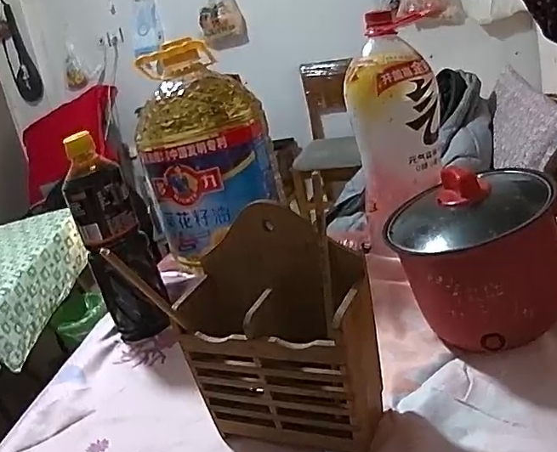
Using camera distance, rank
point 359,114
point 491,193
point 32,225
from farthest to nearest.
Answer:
point 32,225 → point 359,114 → point 491,193

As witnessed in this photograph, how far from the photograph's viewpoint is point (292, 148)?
2.616 meters

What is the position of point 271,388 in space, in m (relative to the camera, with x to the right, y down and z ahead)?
(-0.006, 0.123, 0.386)

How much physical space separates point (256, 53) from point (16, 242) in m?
1.462

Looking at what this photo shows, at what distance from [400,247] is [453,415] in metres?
0.154

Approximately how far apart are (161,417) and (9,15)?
3.127 m

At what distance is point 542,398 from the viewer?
1.276ft

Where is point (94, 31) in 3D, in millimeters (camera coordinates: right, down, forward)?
(-1037, -1157, 2740)

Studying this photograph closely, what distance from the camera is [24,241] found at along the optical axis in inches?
75.47

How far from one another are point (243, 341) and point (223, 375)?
5.1 cm

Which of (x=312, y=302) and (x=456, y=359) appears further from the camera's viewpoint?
(x=456, y=359)

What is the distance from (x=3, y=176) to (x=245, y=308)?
3.001 metres

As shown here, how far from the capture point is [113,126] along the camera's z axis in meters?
2.889

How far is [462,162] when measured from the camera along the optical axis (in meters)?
1.050

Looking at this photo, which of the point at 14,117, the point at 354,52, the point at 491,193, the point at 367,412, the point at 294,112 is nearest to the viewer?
the point at 367,412

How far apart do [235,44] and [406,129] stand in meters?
2.238

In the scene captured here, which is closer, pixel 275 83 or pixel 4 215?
pixel 275 83

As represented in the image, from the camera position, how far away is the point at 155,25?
264.5 cm

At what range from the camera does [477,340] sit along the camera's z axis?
17.30 inches

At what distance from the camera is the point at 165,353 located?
0.595 m

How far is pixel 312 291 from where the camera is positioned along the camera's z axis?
0.395 metres

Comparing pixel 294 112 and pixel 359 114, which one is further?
pixel 294 112

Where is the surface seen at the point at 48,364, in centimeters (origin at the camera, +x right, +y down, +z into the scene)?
(-96.5, 53.2, 197.2)
